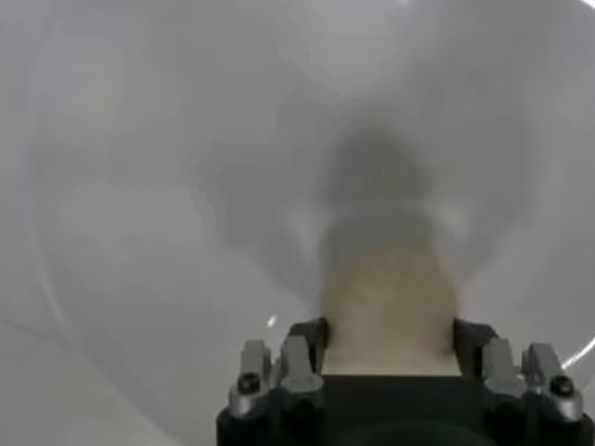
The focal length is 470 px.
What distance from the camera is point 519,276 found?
0.245 meters

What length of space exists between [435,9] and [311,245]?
140mm

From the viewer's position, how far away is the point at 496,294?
0.808 ft

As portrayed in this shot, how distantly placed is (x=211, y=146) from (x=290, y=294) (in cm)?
8.7

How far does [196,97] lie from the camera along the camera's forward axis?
0.814ft

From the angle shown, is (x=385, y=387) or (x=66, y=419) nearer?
(x=385, y=387)

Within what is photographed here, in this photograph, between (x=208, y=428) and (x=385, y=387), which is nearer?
(x=385, y=387)

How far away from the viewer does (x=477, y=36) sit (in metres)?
0.238

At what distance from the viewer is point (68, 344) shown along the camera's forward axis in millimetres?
258

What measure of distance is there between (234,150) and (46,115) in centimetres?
9.0

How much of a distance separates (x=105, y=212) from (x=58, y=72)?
0.233ft

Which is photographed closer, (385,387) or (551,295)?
(385,387)

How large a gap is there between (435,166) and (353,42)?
0.254 feet

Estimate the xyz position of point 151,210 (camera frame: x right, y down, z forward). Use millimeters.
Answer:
(-72, -6, 252)

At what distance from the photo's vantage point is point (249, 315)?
25.3 centimetres

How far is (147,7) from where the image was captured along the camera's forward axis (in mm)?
242

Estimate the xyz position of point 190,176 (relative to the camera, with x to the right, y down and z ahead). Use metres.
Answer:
(-0.053, -0.024, 0.251)

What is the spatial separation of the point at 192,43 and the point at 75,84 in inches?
2.32

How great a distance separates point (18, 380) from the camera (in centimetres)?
26.0

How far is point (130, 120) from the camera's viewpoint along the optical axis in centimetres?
24.9

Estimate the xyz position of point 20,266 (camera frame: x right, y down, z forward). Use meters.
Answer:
(-0.136, 0.022, 0.257)
